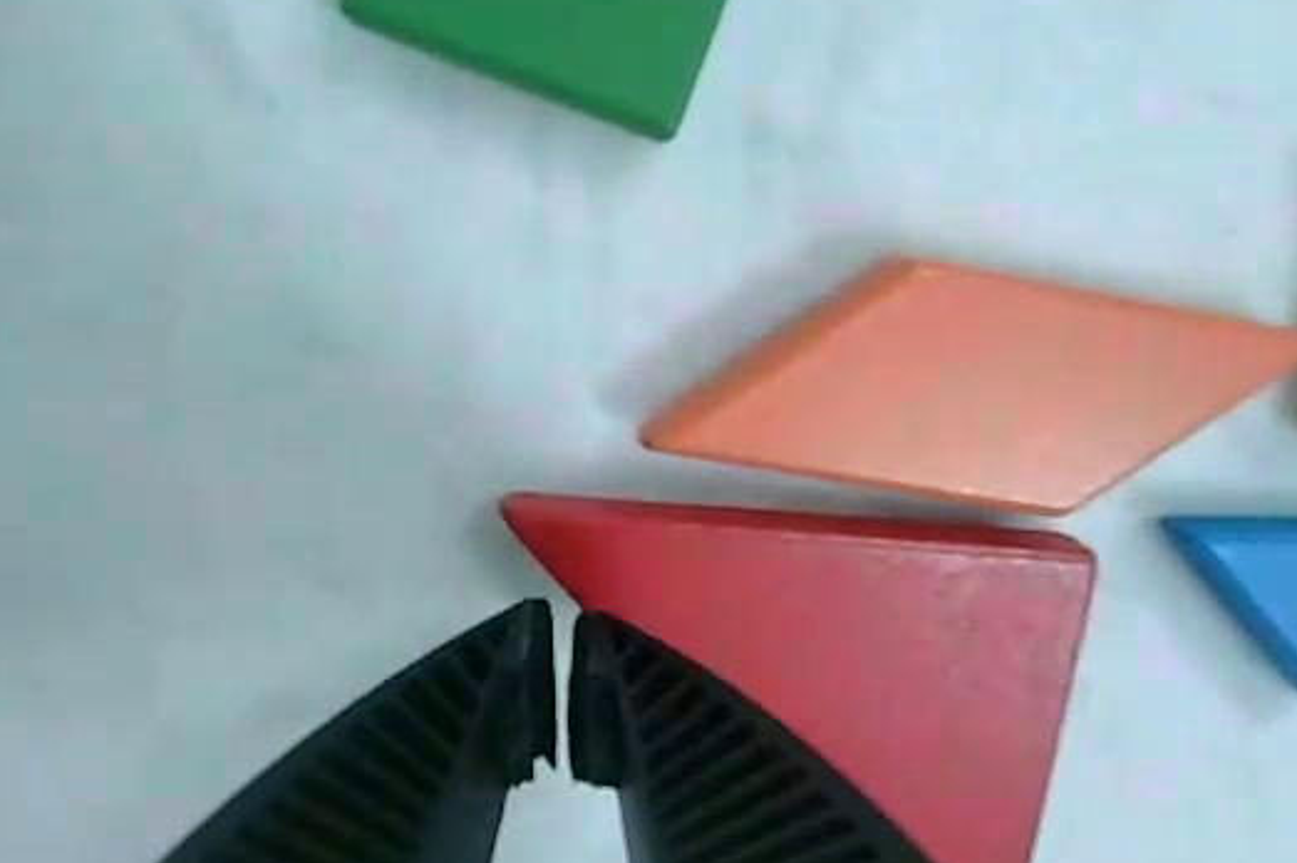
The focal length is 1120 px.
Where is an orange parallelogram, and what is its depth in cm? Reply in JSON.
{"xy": [980, 383], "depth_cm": 13.0}
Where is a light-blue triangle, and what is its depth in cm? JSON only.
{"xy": [1290, 593], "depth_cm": 14.0}
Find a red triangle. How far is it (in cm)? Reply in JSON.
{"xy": [856, 643], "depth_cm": 13.8}
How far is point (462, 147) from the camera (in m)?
0.122
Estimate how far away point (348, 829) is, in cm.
9.3
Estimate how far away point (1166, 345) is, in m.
0.130
